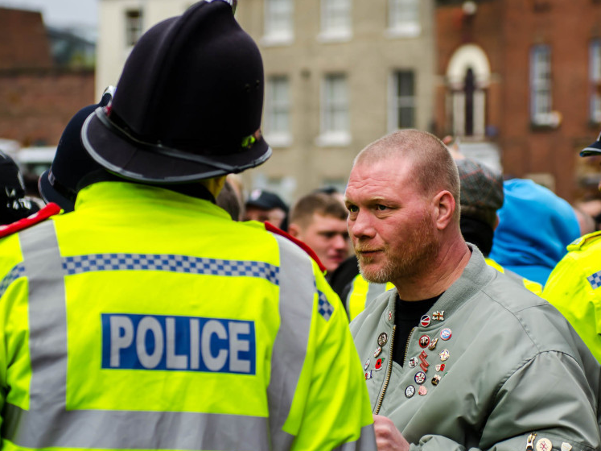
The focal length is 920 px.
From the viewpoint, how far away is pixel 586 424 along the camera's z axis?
2.55m

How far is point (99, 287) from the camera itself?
1.95m

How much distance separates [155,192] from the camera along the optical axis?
2.08 meters

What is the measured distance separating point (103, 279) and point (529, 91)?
28.4 m

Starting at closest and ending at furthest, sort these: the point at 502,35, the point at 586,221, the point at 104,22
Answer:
the point at 586,221 < the point at 502,35 < the point at 104,22

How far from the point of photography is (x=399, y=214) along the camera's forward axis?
2917 mm

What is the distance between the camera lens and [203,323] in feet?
6.56

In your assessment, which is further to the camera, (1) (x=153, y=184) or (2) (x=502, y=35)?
(2) (x=502, y=35)

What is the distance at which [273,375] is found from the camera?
207 centimetres

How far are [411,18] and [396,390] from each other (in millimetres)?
30189

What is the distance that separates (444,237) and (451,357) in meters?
0.42

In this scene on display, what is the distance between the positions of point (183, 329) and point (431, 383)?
1002 mm

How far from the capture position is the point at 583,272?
327 cm

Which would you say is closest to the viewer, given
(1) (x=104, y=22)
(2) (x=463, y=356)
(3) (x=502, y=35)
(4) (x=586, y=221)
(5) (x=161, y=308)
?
(5) (x=161, y=308)

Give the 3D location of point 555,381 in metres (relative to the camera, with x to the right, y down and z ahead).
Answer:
(0.70, 0.43, 2.56)

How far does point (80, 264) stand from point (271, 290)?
425 millimetres

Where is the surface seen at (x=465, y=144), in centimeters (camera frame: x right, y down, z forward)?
(530, -260, 2980)

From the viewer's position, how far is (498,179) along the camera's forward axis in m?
3.97

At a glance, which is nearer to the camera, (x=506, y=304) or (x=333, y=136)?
(x=506, y=304)

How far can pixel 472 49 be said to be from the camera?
30293 millimetres

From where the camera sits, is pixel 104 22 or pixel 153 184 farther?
pixel 104 22

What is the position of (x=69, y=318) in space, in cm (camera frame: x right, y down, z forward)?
(-48, 19, 191)

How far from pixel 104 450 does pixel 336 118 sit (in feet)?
103
